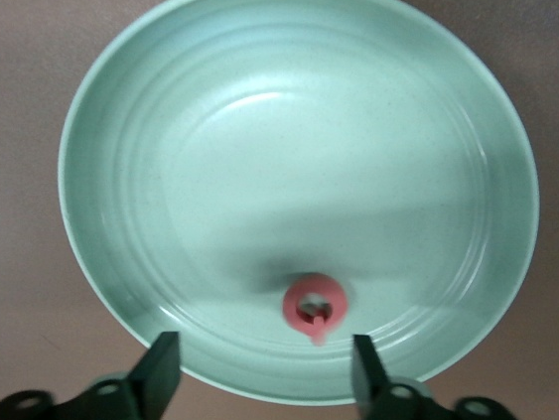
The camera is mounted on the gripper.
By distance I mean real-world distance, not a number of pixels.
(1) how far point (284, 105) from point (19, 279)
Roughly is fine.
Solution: Close to 0.20 meters.
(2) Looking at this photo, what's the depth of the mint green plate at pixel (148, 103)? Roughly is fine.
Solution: Roughly 0.16 meters from the viewpoint.
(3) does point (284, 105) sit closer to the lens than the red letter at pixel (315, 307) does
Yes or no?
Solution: yes
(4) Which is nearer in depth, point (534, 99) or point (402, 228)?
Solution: Point (534, 99) is the nearer one.
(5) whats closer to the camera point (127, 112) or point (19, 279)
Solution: Closer: point (127, 112)
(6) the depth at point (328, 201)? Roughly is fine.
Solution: About 0.18 meters.
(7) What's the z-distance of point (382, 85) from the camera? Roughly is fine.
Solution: That's 0.15 meters.
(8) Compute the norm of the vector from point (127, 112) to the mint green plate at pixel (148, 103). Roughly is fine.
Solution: Roughly 0.01 meters.
